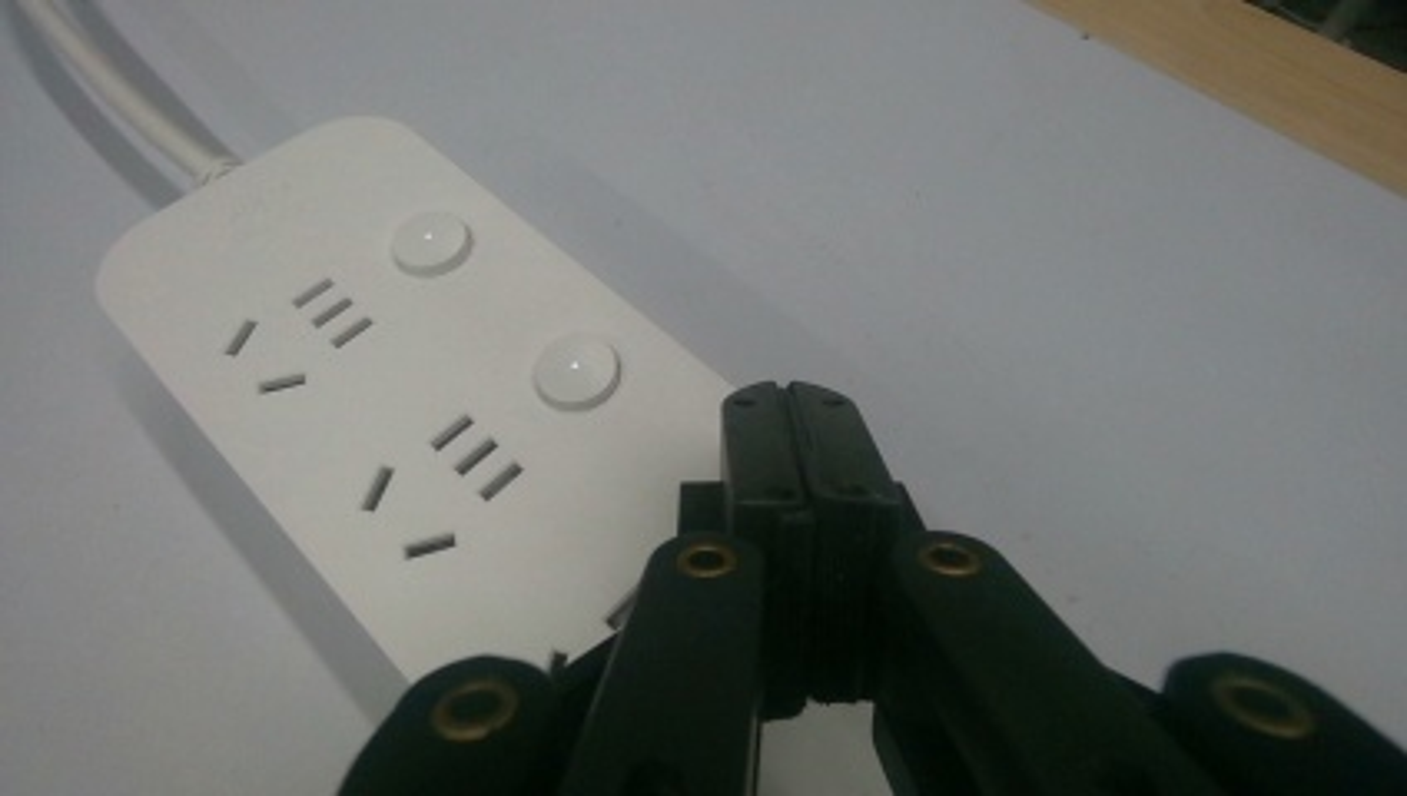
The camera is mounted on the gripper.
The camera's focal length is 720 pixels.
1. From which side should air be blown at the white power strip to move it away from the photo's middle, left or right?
Right.
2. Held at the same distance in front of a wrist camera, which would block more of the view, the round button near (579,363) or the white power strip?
The white power strip.
